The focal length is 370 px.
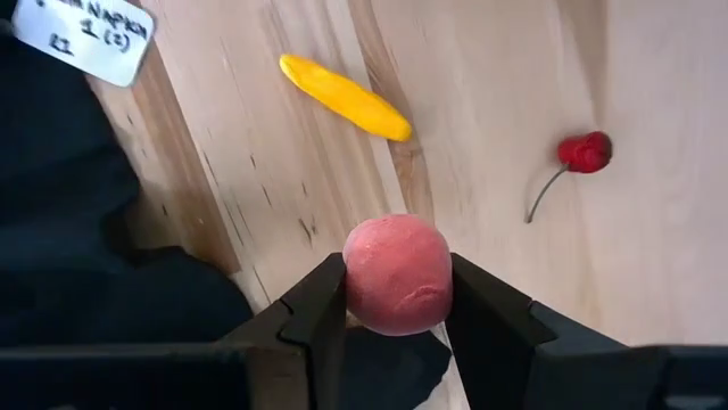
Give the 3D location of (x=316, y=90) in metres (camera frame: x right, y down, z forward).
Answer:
(-0.022, -0.052, 0.162)

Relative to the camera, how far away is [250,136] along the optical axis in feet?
0.576

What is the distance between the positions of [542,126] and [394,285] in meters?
0.135

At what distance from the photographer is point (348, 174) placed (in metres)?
0.182

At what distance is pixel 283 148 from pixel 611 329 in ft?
0.675

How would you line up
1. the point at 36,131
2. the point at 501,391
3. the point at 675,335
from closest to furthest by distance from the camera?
the point at 501,391
the point at 36,131
the point at 675,335

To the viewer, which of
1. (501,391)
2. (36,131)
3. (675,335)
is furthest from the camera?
(675,335)

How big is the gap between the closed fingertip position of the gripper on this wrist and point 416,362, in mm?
92

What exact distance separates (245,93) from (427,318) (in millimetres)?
134

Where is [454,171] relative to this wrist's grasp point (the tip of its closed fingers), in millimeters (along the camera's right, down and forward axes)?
(34, -37, 75)

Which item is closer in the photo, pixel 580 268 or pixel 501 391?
pixel 501 391

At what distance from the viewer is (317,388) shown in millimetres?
68

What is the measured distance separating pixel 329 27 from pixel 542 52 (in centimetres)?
10.2

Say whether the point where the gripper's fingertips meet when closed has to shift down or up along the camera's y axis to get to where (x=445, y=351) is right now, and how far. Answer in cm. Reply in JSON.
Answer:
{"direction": "down", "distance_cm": 5.3}

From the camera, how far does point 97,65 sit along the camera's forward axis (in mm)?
163

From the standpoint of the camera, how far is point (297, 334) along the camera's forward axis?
6.1 cm

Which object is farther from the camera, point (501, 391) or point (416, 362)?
point (416, 362)

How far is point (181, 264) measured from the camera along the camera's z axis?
17.1 cm

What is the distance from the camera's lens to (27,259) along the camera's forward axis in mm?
134

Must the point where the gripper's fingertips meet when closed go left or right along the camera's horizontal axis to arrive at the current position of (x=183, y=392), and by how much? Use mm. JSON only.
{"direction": "left", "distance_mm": 28}

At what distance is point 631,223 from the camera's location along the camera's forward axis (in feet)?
0.641

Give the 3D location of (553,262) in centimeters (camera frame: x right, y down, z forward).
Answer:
(10.0, 2.9, 19.7)

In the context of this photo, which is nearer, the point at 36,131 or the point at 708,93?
the point at 36,131

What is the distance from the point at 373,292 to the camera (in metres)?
0.093

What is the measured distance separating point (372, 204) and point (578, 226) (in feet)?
0.361

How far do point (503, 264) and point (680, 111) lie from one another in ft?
0.388

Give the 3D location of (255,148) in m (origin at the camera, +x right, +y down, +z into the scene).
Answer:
(-0.053, -0.029, 0.177)
